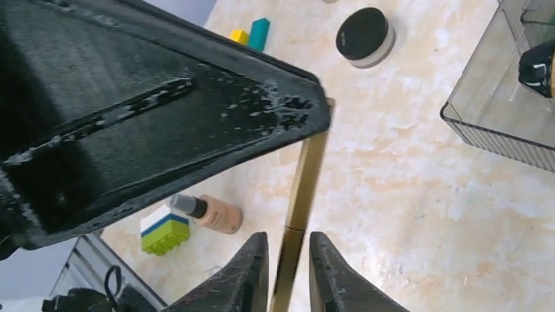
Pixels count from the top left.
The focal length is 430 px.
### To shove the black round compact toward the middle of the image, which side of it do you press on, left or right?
right

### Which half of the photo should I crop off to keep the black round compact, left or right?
left

